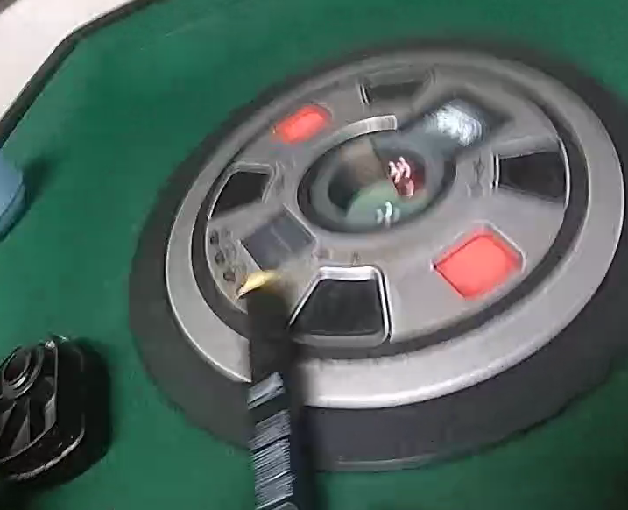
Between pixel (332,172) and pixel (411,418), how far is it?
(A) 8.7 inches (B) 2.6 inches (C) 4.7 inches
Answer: C
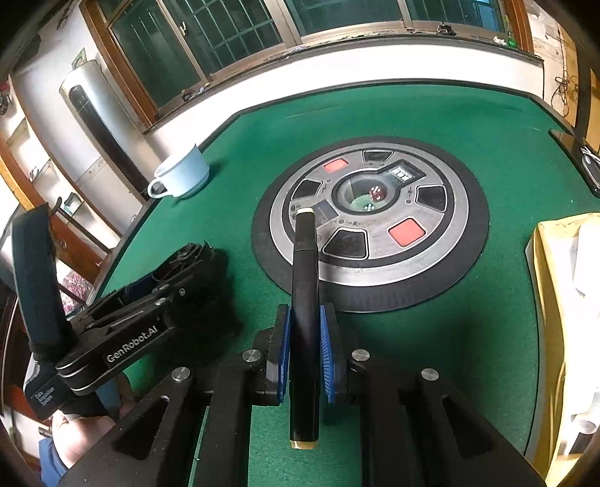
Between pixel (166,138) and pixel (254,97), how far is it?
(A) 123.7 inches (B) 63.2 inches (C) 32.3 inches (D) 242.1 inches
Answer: C
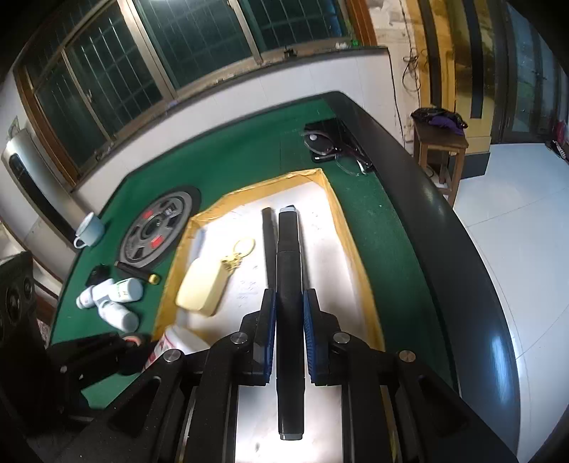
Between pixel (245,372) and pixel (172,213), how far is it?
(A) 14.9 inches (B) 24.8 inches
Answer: A
